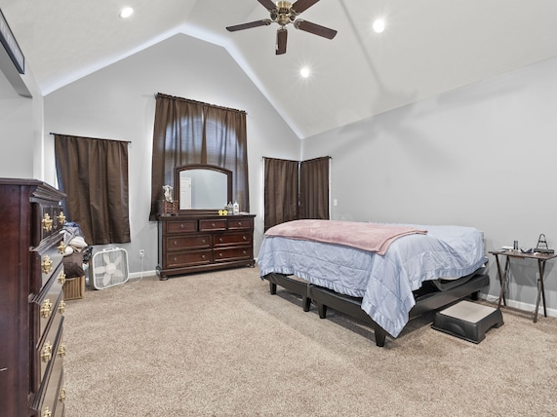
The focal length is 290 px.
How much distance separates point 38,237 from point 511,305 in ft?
14.0

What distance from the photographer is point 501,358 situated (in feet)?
7.03

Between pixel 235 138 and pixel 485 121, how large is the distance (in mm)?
4004

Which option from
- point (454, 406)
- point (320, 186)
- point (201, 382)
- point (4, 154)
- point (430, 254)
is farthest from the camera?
point (320, 186)

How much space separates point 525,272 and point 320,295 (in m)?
2.36

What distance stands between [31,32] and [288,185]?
179 inches

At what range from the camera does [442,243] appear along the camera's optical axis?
276 cm

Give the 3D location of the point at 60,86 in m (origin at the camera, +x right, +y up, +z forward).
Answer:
(-3.01, 1.70, 4.21)

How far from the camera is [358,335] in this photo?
2560 mm

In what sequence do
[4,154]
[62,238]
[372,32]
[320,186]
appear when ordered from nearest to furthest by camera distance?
[62,238], [4,154], [372,32], [320,186]

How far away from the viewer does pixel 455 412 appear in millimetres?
1590

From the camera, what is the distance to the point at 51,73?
3629 mm

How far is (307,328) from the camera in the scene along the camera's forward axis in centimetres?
271

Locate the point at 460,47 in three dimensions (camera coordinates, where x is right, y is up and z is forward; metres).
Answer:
(2.17, 1.92, 3.39)

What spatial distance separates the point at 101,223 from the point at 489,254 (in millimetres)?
5251

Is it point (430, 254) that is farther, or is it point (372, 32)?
point (372, 32)

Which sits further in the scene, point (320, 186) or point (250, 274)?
point (320, 186)

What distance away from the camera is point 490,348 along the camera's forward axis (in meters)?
2.30

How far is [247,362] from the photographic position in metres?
2.16

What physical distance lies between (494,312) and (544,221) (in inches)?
48.9

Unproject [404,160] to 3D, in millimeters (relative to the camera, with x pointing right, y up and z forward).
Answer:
(1966, 752, 4485)

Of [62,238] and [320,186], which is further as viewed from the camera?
[320,186]

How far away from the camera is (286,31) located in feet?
10.5
